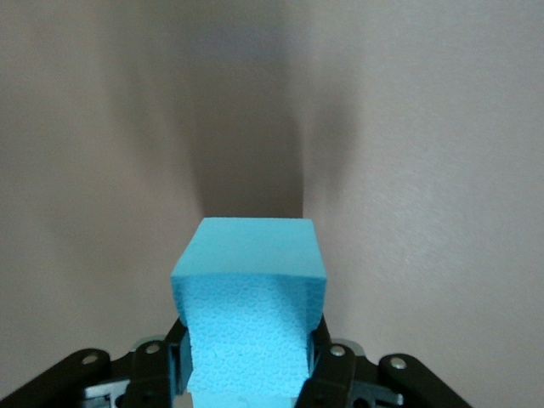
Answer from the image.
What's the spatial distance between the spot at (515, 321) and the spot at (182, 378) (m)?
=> 0.199 m
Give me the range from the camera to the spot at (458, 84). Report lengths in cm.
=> 16.4 cm
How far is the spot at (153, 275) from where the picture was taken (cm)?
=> 24.1 cm
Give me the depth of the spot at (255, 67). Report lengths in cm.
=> 17.9 cm
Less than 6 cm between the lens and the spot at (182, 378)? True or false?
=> False
